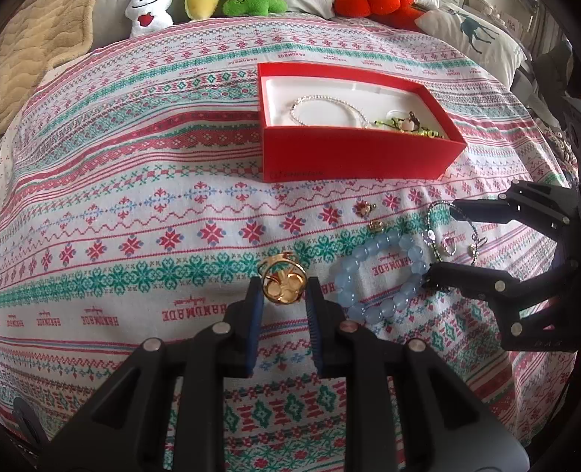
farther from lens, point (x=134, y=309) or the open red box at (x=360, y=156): The open red box at (x=360, y=156).
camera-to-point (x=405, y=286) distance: 14.8 centimeters.
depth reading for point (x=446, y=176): 20.0 centimeters.
